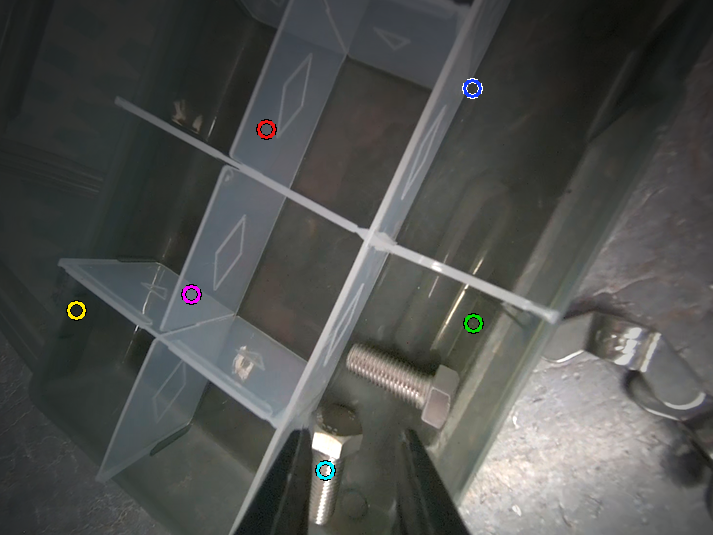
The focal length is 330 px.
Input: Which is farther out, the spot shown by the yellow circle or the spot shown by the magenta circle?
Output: the spot shown by the yellow circle
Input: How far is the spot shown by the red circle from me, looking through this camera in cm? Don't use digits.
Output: fourteen centimetres
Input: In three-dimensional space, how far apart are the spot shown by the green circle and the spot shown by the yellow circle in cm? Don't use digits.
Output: twenty centimetres
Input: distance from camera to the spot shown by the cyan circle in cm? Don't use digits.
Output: fifteen centimetres
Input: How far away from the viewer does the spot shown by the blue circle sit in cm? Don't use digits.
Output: fifteen centimetres
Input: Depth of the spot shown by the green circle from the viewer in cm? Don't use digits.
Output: sixteen centimetres
